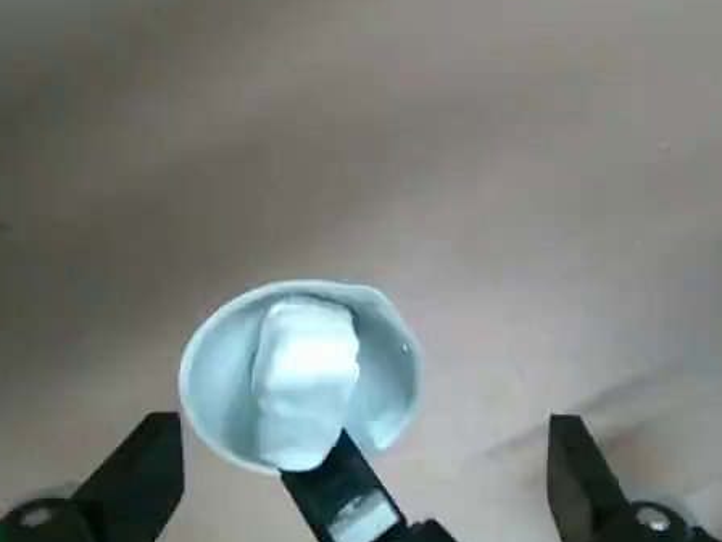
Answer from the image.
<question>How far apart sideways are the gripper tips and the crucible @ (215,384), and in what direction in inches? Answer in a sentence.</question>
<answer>To be in line with the crucible @ (215,384), the fingertips should slide 2.1 in to the left.</answer>
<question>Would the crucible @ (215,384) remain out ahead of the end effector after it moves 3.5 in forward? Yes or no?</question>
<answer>no</answer>
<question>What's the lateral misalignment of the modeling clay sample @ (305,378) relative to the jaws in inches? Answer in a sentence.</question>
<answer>Taken left-right from the claw, the modeling clay sample @ (305,378) is located 0.9 in to the left.</answer>
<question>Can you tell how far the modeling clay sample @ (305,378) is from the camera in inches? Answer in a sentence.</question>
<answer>The scene depth at the modeling clay sample @ (305,378) is 7.7 in.</answer>
